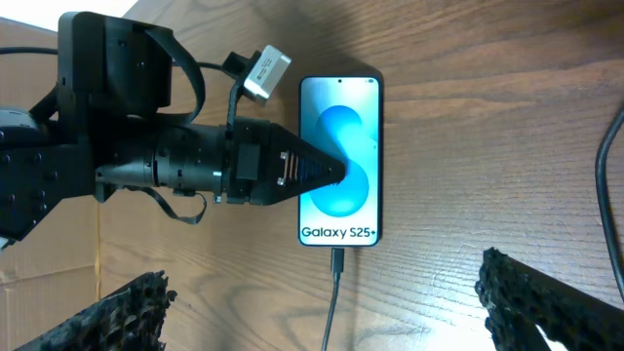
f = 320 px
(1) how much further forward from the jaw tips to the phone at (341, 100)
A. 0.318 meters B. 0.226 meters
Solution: B
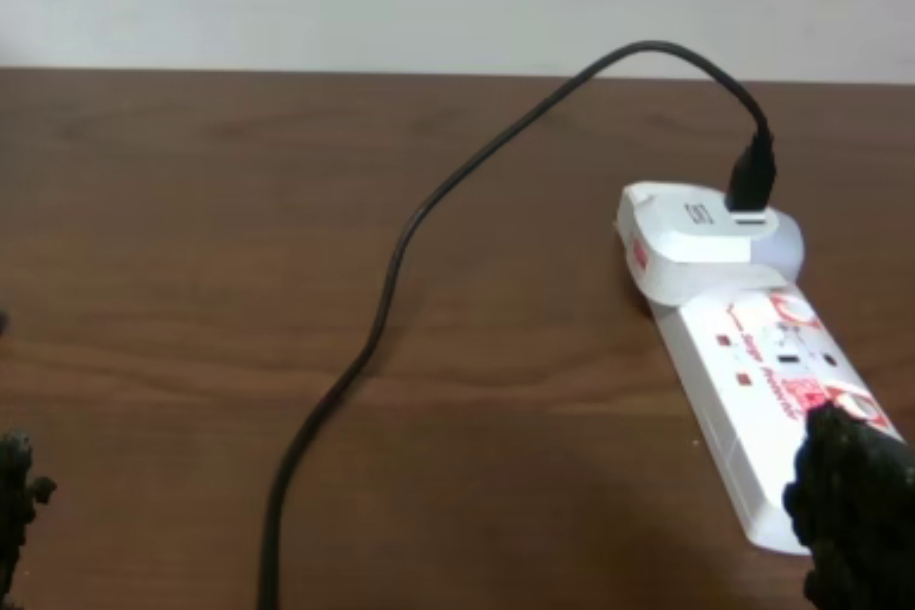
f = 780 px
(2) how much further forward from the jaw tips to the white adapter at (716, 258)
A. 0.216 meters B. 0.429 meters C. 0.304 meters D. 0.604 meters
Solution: A
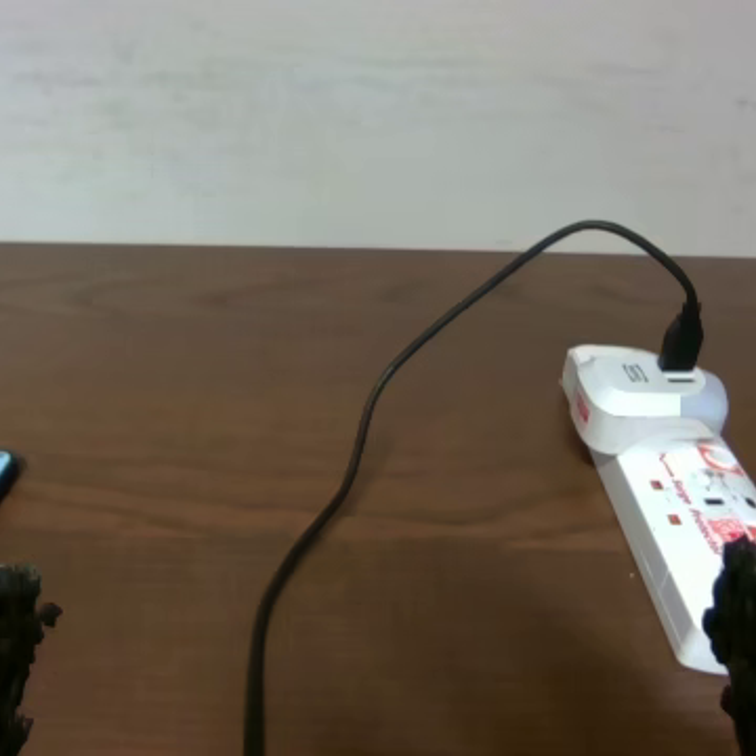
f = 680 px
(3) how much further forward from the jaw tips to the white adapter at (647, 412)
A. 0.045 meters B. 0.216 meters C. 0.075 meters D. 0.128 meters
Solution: B
